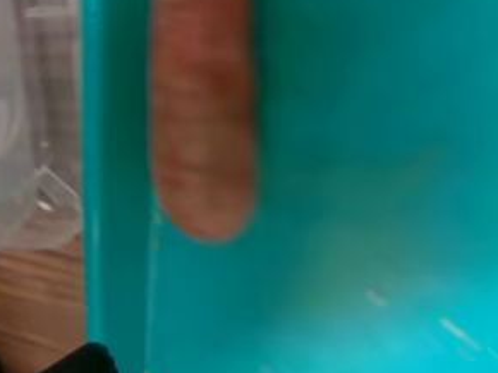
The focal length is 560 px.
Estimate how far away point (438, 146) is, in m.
0.155
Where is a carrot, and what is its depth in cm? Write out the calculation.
Pixel: (200, 74)
Opposite edges: (153, 53), (249, 53)
Size in pixels = 249 - 153 = 96 px
Real size ≈ 2.5 cm
Depth = focal length · real size / size in pixels = 560 · 2.5 / 96 = 14.6 cm
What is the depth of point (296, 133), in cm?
15.9
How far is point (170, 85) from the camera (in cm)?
14.5
